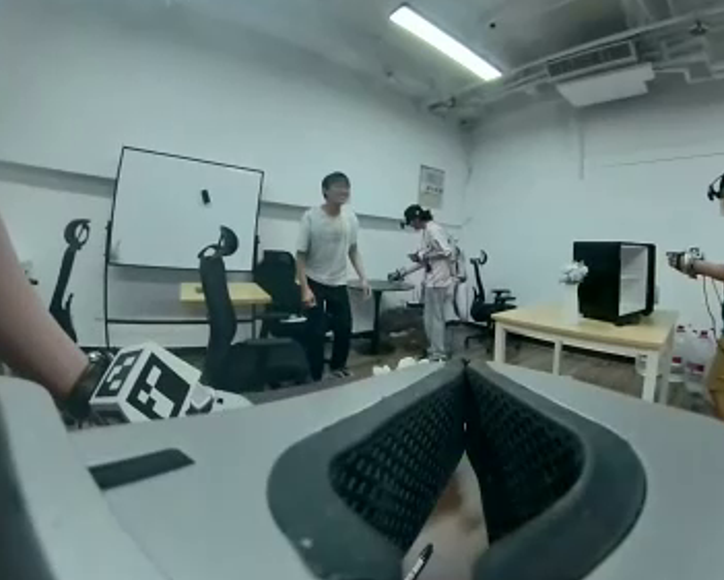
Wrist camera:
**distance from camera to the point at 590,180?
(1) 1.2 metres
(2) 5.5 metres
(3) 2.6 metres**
3

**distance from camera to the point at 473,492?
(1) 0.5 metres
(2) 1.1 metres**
1

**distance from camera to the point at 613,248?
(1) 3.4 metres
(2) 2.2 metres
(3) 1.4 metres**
3

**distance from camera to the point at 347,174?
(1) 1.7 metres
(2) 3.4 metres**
2

